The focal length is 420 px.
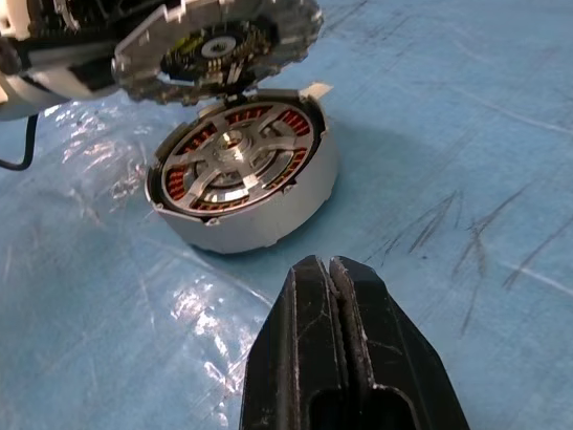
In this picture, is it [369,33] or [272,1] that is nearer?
[272,1]

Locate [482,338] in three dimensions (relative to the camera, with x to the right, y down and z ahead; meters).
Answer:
(0.065, 0.041, 0.139)

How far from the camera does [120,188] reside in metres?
0.277

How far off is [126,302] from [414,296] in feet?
0.452

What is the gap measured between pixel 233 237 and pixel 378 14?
233 mm

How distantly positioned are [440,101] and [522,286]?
11.8cm

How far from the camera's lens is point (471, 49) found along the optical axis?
0.248 metres

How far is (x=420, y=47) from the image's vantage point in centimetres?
26.9

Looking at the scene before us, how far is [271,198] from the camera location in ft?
0.565

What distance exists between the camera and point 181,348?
176 mm

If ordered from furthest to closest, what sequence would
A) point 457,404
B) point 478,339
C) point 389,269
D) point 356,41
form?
1. point 356,41
2. point 389,269
3. point 478,339
4. point 457,404

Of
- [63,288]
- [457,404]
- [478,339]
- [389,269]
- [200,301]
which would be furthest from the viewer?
[63,288]

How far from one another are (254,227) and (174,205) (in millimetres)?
39

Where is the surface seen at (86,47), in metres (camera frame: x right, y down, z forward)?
(-0.078, -0.065, 0.161)

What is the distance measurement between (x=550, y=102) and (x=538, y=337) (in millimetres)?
122

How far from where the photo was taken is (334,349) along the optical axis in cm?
6.6

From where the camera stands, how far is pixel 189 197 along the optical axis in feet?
0.619

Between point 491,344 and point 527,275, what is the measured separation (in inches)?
1.18

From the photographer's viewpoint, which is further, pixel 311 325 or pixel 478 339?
pixel 478 339

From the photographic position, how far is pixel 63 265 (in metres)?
0.242

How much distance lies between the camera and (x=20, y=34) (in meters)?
0.166

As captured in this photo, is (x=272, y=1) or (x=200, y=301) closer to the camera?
(x=272, y=1)

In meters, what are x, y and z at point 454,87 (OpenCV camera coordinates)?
(0.092, -0.070, 0.230)
